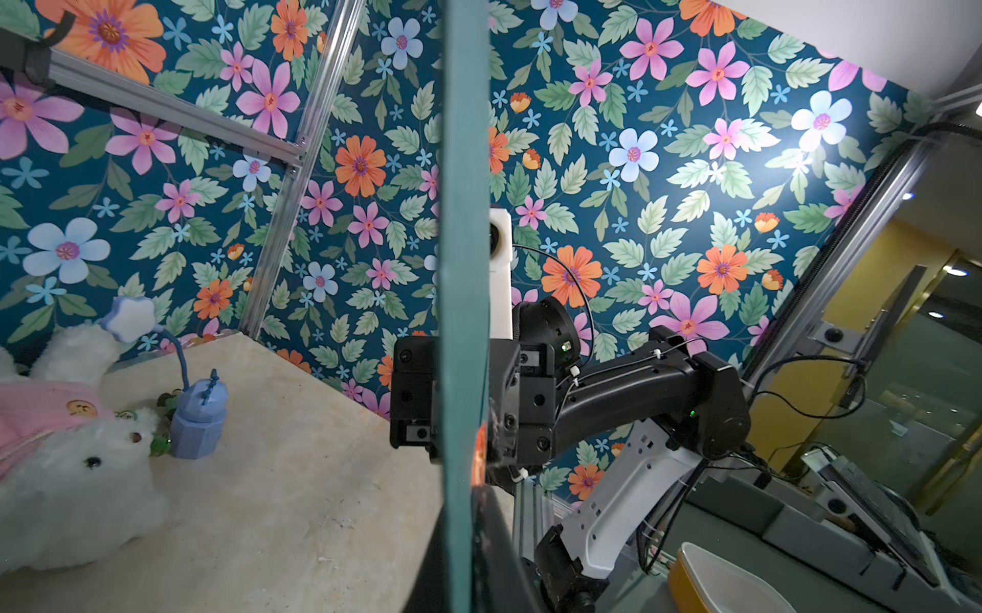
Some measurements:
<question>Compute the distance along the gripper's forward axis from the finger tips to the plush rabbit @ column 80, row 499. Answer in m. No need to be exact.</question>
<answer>The approach depth from the fingertips to the plush rabbit @ column 80, row 499 is about 0.14 m.</answer>
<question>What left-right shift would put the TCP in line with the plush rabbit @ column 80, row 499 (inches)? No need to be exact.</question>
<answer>The lateral move that lines the hand up with the plush rabbit @ column 80, row 499 is 14 in to the left.</answer>
